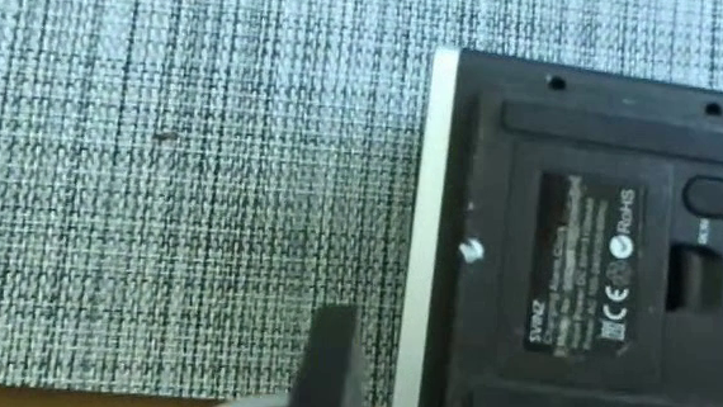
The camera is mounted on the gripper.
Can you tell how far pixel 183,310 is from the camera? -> 9.8in.
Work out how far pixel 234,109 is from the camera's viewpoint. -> 10.2in.
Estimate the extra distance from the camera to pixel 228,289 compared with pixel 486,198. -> 2.1in.
